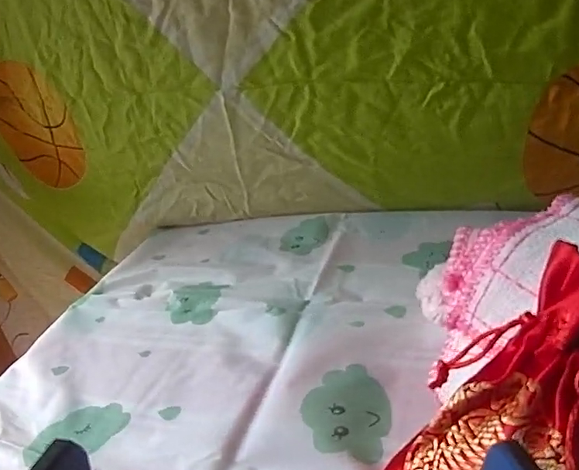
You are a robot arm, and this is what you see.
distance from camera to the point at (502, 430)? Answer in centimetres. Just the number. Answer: 12.9
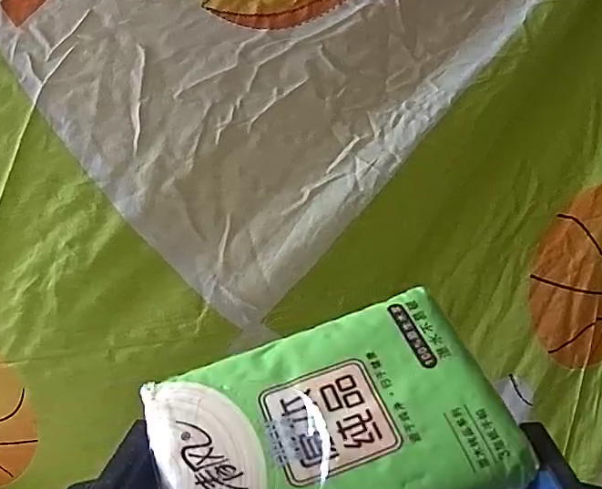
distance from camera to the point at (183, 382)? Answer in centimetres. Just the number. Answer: 10.9
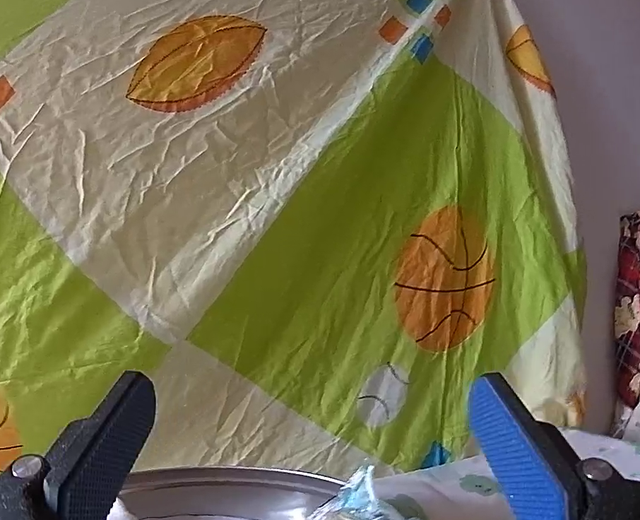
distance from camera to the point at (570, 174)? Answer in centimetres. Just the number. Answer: 51.2
